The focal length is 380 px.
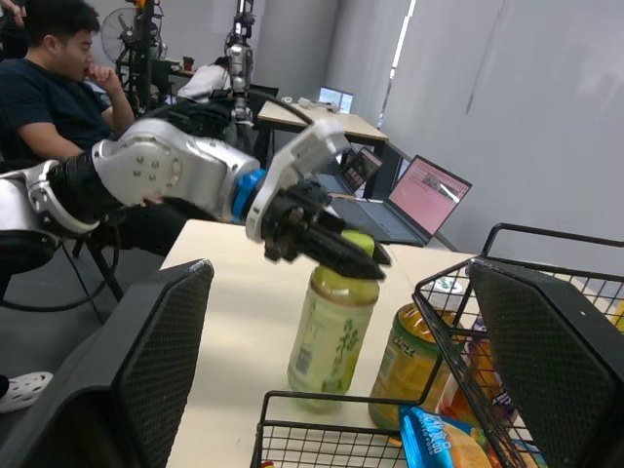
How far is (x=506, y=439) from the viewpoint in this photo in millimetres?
160

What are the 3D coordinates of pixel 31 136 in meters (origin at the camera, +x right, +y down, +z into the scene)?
(-0.793, -0.277, 1.065)

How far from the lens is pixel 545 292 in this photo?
0.239 ft

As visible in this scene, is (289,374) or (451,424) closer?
(451,424)

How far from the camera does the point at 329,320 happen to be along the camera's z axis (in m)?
0.309

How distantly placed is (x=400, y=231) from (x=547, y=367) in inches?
43.70

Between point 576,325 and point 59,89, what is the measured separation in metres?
1.396

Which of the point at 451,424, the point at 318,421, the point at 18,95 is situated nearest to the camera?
the point at 451,424

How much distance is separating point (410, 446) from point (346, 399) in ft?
0.176

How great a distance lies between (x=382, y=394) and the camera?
34.5cm

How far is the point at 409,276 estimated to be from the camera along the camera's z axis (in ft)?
2.108

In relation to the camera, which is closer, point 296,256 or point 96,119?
point 296,256

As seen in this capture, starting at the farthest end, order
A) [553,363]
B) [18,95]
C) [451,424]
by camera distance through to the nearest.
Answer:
1. [18,95]
2. [451,424]
3. [553,363]

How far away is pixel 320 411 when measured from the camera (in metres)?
0.366

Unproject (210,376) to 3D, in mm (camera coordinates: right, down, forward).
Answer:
(-103, 142, 382)

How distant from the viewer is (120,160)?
0.985 ft

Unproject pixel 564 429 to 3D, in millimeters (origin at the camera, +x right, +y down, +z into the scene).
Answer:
(45, 35, 67)

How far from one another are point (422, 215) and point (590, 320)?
1.133 meters

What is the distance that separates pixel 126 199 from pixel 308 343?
0.645 ft

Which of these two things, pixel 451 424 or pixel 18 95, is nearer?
pixel 451 424

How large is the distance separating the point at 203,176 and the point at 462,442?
10.68 inches

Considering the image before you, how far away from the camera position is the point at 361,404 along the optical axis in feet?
1.249

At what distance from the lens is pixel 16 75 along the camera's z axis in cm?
103.2
